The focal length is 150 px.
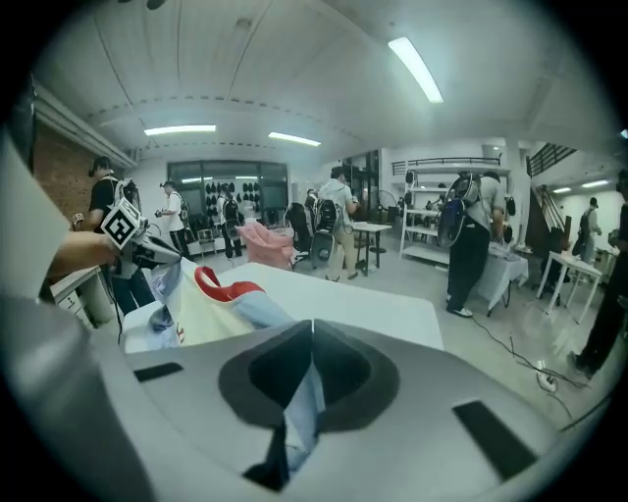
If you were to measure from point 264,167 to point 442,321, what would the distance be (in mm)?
5074

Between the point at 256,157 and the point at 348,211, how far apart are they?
139.59 inches

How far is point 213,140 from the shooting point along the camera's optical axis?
2.606 meters

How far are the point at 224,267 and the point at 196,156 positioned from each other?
9.721 feet

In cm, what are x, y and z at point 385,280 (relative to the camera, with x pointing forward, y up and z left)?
(201.0, -47.6, -105.1)

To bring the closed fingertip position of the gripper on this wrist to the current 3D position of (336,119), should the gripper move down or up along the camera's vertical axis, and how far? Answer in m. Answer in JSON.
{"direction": "up", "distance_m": 2.563}

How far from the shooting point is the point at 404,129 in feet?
7.769

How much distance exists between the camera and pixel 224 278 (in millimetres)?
552

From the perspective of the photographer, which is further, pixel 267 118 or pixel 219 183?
pixel 219 183

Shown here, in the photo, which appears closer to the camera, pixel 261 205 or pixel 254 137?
pixel 254 137

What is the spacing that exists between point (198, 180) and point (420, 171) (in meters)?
5.129

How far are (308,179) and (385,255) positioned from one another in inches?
122.90

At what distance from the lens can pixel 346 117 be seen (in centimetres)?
222.8

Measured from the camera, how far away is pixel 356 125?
8.097ft

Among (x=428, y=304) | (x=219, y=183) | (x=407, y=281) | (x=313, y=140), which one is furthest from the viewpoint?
(x=219, y=183)

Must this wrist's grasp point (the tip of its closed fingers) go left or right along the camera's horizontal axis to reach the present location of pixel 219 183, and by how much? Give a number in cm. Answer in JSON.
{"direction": "left", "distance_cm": 253.8}

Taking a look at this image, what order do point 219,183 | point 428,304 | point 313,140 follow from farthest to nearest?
point 219,183 → point 313,140 → point 428,304

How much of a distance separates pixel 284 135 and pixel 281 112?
17.57 inches

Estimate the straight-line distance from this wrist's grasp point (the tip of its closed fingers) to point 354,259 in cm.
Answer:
199.5

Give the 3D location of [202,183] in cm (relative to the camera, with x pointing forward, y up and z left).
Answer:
(319.7, 171.2, 292.5)

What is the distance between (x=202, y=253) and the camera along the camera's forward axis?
3.219m

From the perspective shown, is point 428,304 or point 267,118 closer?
point 428,304

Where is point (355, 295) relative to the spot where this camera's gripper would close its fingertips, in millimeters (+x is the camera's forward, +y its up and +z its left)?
(329, -93, -138)

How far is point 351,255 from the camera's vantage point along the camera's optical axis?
1972 mm

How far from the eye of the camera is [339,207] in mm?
1645

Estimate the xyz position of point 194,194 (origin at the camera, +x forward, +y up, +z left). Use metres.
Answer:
(3.144, 1.412, 3.103)

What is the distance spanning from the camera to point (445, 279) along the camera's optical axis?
1.820 meters
